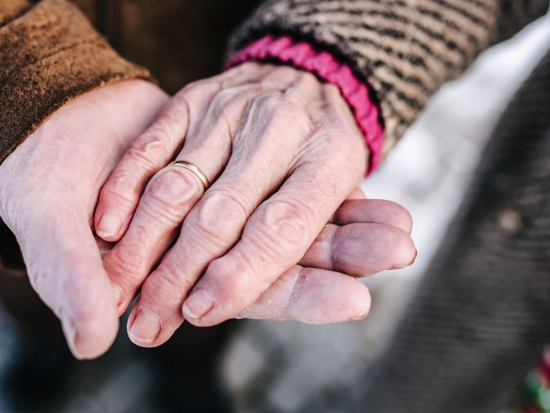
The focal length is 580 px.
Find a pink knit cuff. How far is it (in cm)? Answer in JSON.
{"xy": [327, 74], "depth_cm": 26.0}
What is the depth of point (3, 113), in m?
0.223
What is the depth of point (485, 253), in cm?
30.6
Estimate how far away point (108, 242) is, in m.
0.225
